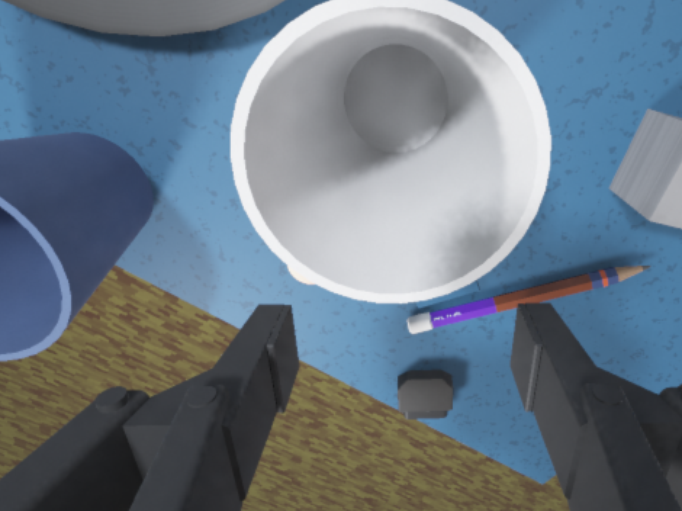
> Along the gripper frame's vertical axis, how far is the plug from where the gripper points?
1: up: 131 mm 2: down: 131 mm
2: down: 131 mm
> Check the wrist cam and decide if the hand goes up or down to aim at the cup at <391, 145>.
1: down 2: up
2: up
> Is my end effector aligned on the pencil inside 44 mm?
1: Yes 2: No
2: No
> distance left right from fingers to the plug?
Right: 12 mm.
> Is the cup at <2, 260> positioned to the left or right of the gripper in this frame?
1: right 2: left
2: left
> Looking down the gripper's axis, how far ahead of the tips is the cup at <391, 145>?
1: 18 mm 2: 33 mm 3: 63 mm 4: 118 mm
4: 118 mm
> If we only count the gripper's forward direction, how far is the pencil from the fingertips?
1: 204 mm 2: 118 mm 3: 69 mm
2: 118 mm
